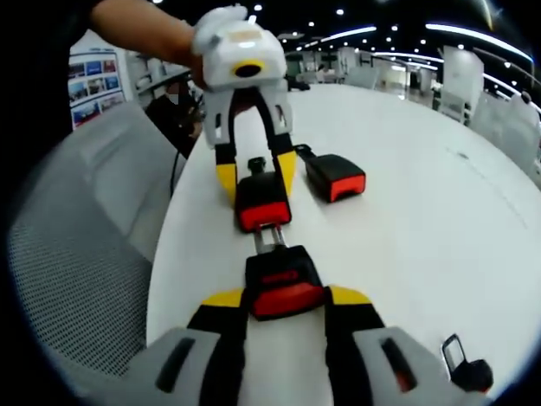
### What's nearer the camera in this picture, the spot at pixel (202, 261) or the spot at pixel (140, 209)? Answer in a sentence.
The spot at pixel (202, 261) is in front.

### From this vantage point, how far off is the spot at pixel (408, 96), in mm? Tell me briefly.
Depth: 3475 millimetres.

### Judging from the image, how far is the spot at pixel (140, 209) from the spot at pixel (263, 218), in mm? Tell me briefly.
Best guess: 189 millimetres.

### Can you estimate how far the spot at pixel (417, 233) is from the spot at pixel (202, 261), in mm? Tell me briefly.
Approximately 213 millimetres.

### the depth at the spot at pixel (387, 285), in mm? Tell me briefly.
109 millimetres or so.

